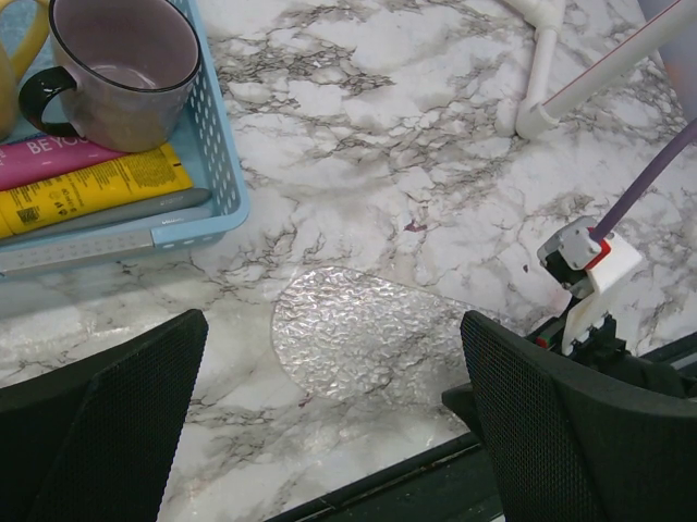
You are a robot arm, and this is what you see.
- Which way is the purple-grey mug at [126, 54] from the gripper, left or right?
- Left.
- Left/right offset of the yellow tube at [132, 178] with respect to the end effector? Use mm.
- Left 163 mm.
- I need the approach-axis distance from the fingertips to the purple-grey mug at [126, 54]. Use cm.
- 26 cm.
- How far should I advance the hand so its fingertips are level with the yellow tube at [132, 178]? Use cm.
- 18 cm.
